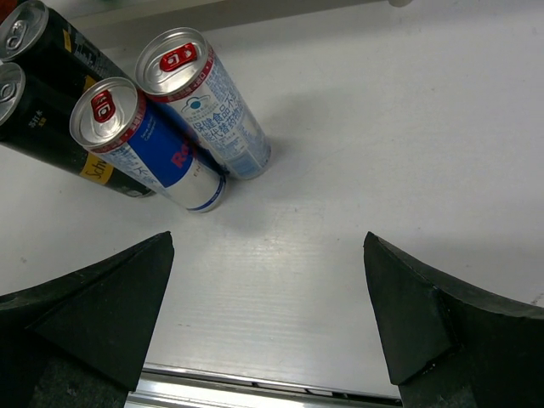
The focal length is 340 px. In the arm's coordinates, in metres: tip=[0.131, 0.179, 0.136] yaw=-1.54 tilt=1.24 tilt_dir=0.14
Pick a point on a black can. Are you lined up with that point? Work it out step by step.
Black can: pixel (38, 40)
Where the gripper would land if lowered vertically: (322, 278)
Offset right in the picture: about -0.168 m
Offset up in the picture: about 0.151 m
Picture right, in the arm's axes = (cos(yaw), sin(yaw)) = (cos(-1.54), sin(-1.54)) = (0.031, -1.000)
Picture up, in the arm's axes = (-sin(yaw), cos(yaw)) = (1.000, 0.031)
Move = offset right * picture right + offset up * picture up = -0.168 * (0.031, -1.000) + 0.151 * (1.000, 0.031) = (0.146, 0.173) m
New position = tip + move = (0.131, 0.179) + (0.146, 0.173) = (0.277, 0.352) m
Length of the move = sqrt(0.146^2 + 0.173^2) = 0.226 m
Lined up (within 0.02 m)? 0.226 >= 0.02, so no
